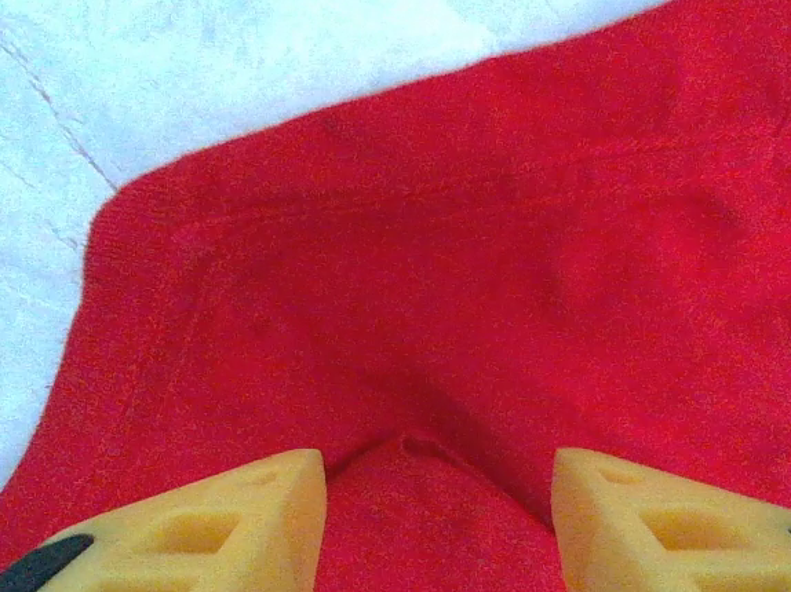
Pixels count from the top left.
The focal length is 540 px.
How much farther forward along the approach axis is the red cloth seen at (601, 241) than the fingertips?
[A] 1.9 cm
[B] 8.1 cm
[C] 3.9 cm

C

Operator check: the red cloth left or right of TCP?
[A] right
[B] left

A

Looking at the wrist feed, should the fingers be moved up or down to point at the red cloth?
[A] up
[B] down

A

